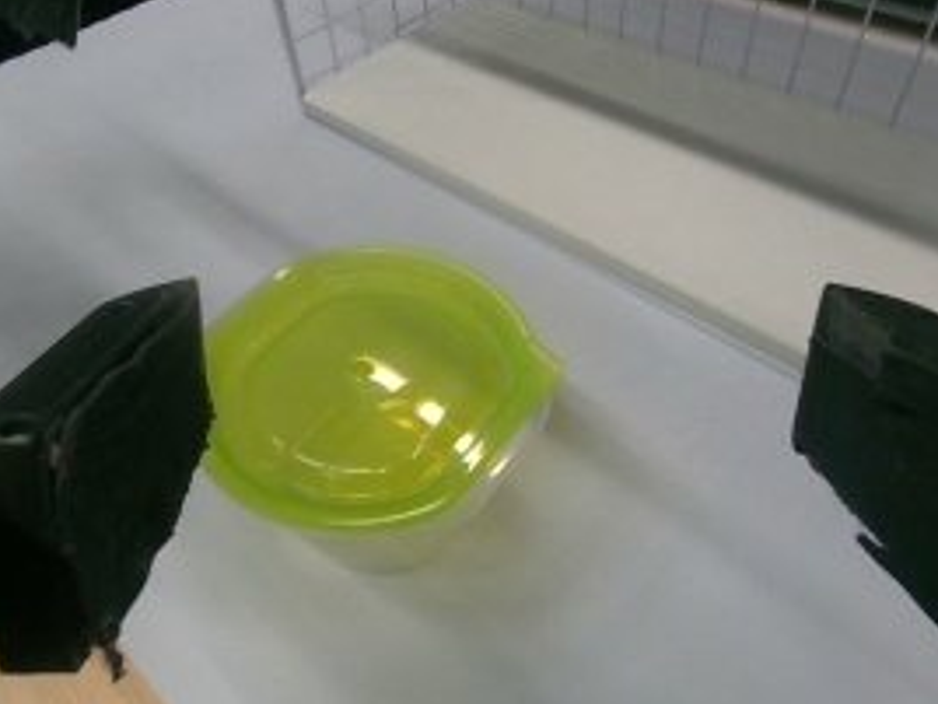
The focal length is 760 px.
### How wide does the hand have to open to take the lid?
Somewhere near 10.0 centimeters.

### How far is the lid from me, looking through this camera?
24.0 centimeters from the camera.

